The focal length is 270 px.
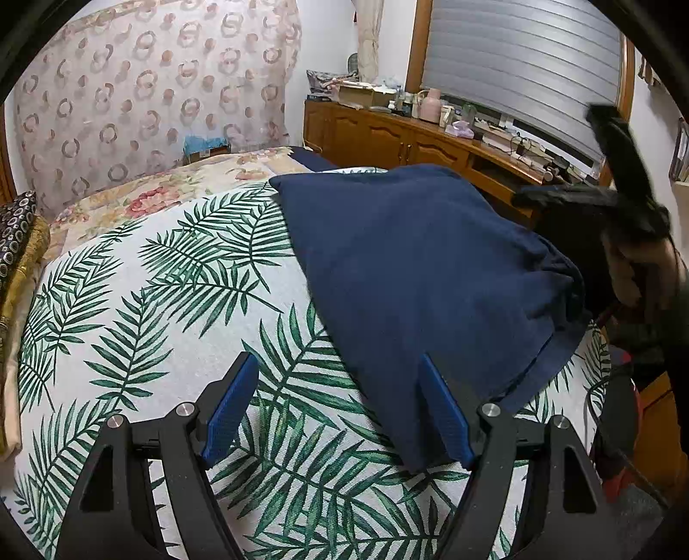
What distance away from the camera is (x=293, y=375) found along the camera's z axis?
0.15 meters

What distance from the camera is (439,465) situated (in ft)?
0.38

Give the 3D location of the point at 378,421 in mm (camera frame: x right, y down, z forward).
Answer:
(23, 74, 137)

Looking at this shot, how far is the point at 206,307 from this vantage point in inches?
7.08

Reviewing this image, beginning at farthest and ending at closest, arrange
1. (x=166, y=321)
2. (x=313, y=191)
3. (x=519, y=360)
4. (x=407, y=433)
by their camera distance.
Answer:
1. (x=313, y=191)
2. (x=166, y=321)
3. (x=519, y=360)
4. (x=407, y=433)

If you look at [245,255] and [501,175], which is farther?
[501,175]

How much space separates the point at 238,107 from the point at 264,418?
2153mm

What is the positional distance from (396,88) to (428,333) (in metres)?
2.06

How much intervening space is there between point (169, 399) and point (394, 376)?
0.13 meters

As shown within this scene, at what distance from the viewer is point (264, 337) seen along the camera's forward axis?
169mm

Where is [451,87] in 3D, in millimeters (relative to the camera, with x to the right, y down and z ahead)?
(782, -1396, 1309)

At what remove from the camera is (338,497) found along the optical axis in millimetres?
104

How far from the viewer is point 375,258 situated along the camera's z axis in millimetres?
195

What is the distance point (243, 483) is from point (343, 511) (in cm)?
5.2

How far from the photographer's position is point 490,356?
14.0 centimetres

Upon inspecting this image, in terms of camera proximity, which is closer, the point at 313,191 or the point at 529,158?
the point at 313,191

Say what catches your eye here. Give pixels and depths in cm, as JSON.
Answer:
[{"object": "palm-leaf sheet", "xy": [142, 301], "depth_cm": 17.4}, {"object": "floral bedspread", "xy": [142, 198], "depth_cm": 87.0}, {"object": "navy garment", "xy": [414, 266], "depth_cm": 18.8}]

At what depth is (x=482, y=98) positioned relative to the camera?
3.926 feet
